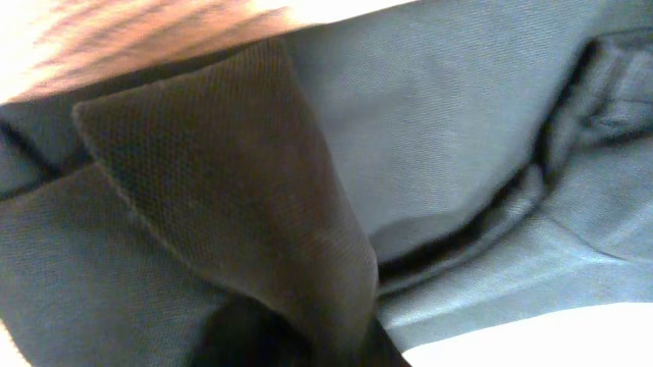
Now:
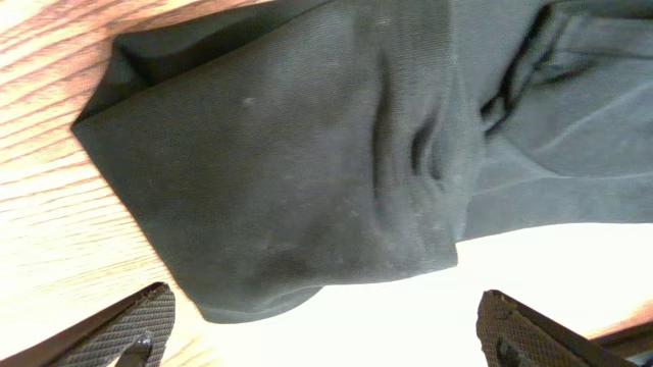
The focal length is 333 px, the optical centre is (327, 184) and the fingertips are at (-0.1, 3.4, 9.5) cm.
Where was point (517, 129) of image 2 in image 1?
[569, 210]
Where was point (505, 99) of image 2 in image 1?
[543, 168]
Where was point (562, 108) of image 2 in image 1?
[632, 181]
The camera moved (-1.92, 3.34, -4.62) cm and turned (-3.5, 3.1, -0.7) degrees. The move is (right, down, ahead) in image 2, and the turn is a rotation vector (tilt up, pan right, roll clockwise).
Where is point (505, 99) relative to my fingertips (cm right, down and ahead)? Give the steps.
In image 1: (543, 168)
Lens distortion: small
Without the rotation = (543, 168) rotated by (3.5, -3.1, 0.7) degrees = (519, 151)
Parallax in y = 151 − 99 = 52 px
Pixels from centre = 151 − 184 = -33 px
Depth = (focal length × move down − pixels from centre × move ahead) / parallax = (333 × 3.34 − (-33) × (-4.62)) / 52 = (1112.22 − 152.46) / 52 = 959.76 / 52 = 18.5 cm
Right of the camera = (x − centre x) × depth / focal length = (505 − 327) × 18.5 / 333 = 9.9 cm
Down from the camera = (y − centre y) × depth / focal length = (99 − 184) × 18.5 / 333 = -4.7 cm
Offset = (right, down, depth) − fingertips = (9.9, -4.7, 18.5) − (-0.1, 3.4, 9.5) = (10.0, -8.1, 9.0) cm
If I closed now, would that point be between the fingertips? no
